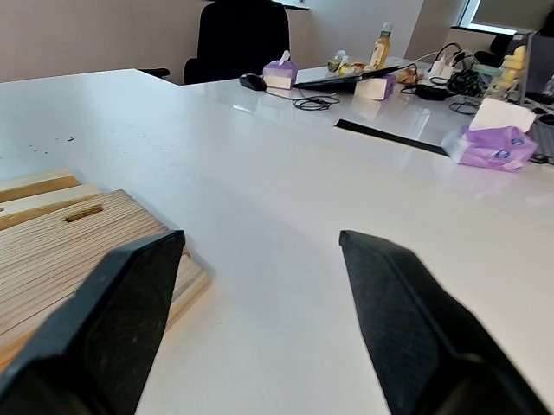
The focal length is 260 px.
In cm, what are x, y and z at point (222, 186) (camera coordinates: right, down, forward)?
(-6.8, -5.3, 38.2)

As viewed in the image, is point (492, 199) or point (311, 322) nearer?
point (311, 322)

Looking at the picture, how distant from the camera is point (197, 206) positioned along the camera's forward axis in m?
0.340

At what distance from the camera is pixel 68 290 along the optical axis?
0.682ft

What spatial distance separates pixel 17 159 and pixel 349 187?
1.653 ft

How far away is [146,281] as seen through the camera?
76mm

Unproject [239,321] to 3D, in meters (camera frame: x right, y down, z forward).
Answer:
(-0.026, 0.083, 0.221)

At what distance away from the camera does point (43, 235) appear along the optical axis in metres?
0.250

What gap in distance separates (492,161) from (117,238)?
2.064 feet

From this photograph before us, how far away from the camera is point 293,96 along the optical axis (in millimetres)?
799

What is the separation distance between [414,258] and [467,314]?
0.059ft

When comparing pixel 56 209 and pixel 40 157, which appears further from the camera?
pixel 40 157

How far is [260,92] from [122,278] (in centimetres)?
85.3

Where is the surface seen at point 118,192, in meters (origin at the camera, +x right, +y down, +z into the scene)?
(-0.180, -0.036, 0.314)

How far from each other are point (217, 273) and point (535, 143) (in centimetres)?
61.5

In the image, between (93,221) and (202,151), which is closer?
(93,221)

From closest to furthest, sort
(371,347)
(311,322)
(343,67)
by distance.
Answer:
(371,347) < (311,322) < (343,67)

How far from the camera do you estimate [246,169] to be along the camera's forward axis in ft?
1.395

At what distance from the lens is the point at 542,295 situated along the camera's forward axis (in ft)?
0.889

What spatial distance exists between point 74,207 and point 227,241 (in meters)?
0.165

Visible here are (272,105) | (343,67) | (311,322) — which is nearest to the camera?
(311,322)

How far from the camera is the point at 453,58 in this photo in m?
1.093

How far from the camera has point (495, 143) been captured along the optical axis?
1.590 ft
